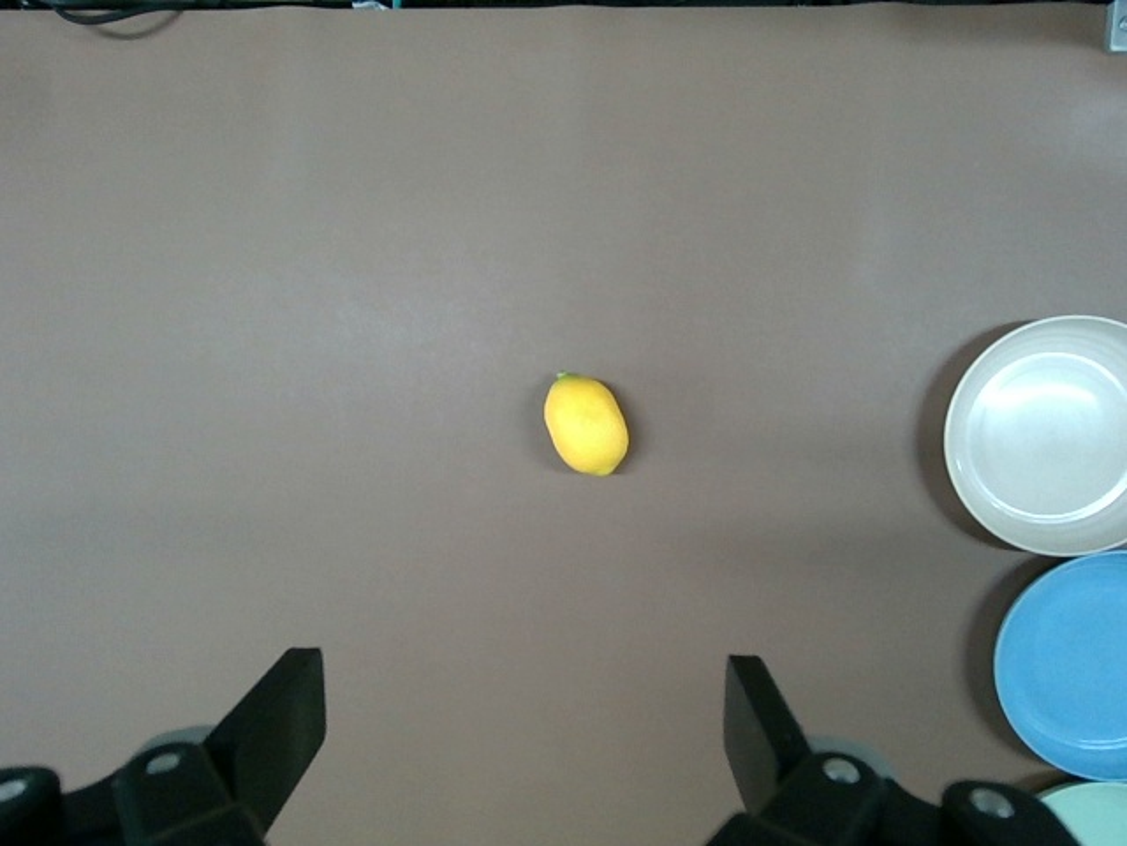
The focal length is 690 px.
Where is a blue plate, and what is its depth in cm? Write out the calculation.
Pixel: (1068, 668)
Edges: (1060, 564), (1060, 767)
Apparent size = 767 - 564 = 203 px
True size ≈ 17.5 cm
Distance = focal length · true size / apparent size = 690 · 17.5 / 203 = 59.5 cm
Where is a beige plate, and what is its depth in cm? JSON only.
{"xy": [1043, 436], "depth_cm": 57.1}
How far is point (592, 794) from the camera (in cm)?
62.7
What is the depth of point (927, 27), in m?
0.565
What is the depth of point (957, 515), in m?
0.589
